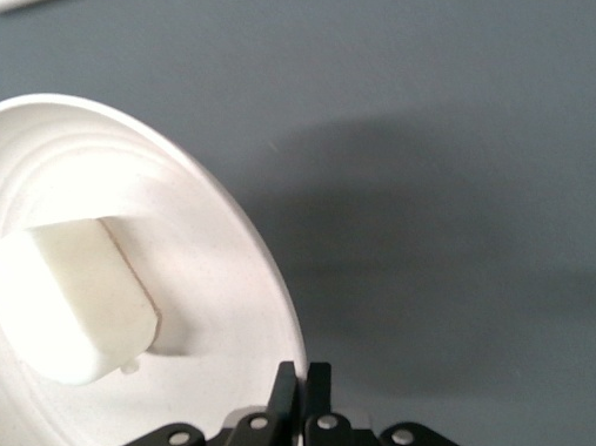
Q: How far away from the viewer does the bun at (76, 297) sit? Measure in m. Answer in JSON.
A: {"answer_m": 0.167}
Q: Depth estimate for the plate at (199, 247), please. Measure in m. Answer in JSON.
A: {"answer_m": 0.175}
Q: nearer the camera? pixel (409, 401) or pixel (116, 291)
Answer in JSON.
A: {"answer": "pixel (116, 291)"}
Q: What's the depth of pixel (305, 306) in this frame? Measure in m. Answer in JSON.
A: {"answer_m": 0.349}
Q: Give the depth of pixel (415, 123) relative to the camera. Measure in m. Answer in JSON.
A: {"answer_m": 0.274}
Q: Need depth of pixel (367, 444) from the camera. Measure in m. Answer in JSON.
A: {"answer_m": 0.115}
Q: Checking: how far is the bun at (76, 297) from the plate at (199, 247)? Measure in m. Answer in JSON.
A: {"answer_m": 0.046}
